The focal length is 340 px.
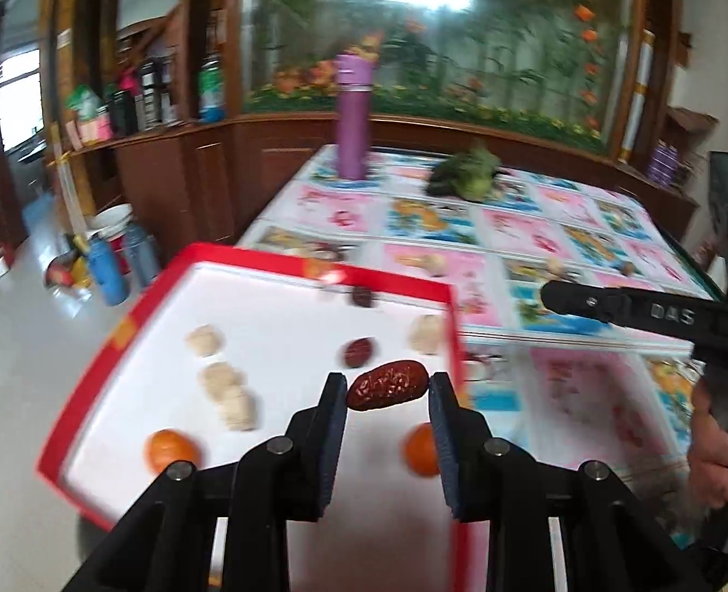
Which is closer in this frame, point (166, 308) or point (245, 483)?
point (245, 483)

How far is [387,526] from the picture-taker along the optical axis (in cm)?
15.5

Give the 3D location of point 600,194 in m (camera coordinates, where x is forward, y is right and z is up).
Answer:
(0.604, 0.538, 0.236)

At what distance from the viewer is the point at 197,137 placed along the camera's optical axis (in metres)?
1.195

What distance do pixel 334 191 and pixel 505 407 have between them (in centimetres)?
41.9

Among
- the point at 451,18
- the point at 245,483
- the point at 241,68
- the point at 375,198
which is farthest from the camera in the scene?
the point at 241,68

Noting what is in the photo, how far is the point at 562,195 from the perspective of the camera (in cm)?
58.5

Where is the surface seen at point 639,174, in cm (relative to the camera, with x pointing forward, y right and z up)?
(116.2, 134.8, 61.0)

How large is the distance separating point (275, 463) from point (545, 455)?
205 mm

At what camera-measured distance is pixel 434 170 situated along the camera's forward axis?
0.492 meters

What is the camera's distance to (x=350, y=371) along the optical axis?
24.2 centimetres

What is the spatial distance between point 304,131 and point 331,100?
174mm

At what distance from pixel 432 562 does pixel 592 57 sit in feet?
5.896

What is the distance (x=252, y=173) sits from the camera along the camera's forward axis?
139.9 centimetres

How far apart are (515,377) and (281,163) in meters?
1.373

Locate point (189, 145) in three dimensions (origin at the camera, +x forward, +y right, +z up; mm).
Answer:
(1194, -751, 638)

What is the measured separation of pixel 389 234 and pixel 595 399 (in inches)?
11.88

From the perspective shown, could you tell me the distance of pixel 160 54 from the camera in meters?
1.146

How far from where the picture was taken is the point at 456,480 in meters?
0.071

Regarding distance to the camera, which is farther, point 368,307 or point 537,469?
point 368,307

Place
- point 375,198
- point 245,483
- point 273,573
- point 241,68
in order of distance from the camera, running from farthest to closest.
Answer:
1. point 241,68
2. point 375,198
3. point 245,483
4. point 273,573

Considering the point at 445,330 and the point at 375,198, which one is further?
the point at 375,198

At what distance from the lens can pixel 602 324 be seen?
0.986 ft
